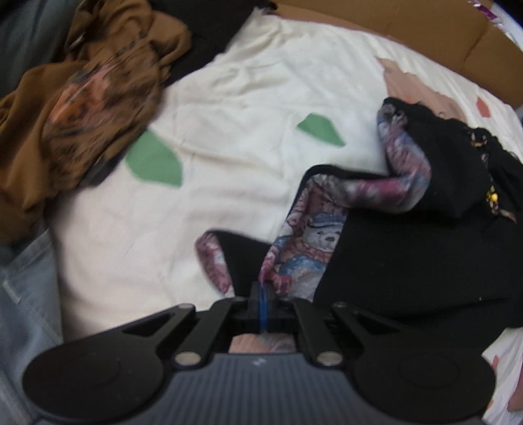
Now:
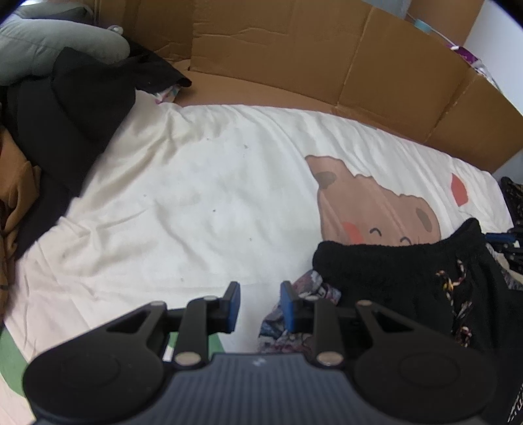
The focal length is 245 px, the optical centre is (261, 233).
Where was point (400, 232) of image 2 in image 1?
[439, 109]
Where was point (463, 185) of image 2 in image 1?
[487, 107]
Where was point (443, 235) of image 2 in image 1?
[470, 125]
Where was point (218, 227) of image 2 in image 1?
[325, 79]
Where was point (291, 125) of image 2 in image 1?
[359, 38]
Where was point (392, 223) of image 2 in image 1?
[432, 104]
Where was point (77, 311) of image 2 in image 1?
[226, 115]
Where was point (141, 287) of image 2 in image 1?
[278, 102]
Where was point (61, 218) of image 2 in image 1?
[207, 65]
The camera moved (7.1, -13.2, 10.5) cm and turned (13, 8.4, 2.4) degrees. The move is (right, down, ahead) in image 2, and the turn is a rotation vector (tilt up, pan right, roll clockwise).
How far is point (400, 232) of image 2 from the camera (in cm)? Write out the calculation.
Match in image 1: (439, 109)
Lens distortion: too large to triangulate
Depth by eye ≈ 24.2 cm
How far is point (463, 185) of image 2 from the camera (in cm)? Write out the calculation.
Match in image 1: (487, 107)
Lens distortion: too large to triangulate
Depth by eye ≈ 32.6 cm
